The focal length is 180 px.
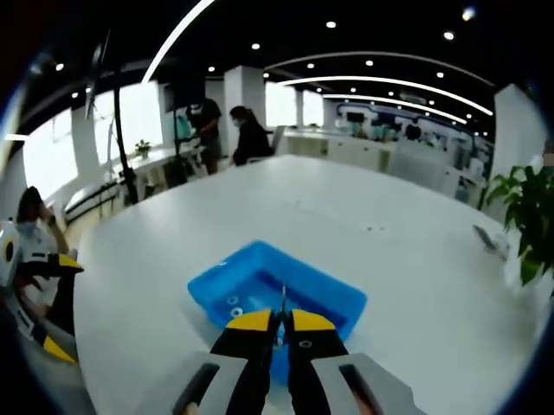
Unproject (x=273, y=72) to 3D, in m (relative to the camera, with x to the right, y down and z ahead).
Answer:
(-0.133, -3.527, 3.314)

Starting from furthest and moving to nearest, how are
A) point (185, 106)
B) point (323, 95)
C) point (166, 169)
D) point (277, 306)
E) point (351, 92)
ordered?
point (323, 95) → point (351, 92) → point (166, 169) → point (185, 106) → point (277, 306)

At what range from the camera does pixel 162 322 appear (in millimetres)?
183

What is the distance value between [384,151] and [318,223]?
2.500m

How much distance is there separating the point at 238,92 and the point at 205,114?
1.529 meters

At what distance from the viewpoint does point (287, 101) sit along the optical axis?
15.489 feet

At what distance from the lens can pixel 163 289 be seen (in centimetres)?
23.4

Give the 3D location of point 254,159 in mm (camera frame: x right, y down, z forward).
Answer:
(-229, -545, 1574)

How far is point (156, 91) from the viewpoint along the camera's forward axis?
8.468 ft

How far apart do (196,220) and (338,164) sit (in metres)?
0.747

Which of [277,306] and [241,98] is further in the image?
[241,98]

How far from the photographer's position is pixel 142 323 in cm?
17.2

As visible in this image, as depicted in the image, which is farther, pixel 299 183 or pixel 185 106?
pixel 185 106

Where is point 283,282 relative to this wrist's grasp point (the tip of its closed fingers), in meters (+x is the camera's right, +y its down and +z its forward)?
(0.001, 0.025, 0.120)

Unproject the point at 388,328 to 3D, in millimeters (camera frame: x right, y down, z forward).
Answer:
(139, 140, 174)

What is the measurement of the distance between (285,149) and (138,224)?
3137 millimetres

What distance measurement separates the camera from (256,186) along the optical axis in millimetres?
613

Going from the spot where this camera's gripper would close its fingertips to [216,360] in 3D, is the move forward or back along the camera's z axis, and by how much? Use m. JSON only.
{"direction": "back", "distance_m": 0.076}

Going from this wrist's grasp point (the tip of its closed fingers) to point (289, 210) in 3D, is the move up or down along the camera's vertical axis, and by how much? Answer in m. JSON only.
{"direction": "up", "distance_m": 0.085}

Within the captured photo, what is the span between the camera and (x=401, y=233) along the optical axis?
35.4 cm

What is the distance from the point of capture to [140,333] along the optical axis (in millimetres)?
159

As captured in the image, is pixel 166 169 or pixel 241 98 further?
pixel 241 98

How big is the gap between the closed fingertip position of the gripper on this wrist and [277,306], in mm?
105

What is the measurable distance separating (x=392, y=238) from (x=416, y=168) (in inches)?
45.45

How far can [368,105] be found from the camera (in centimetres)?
435.6

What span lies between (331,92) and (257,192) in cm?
616.8

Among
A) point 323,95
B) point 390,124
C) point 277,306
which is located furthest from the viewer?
point 323,95
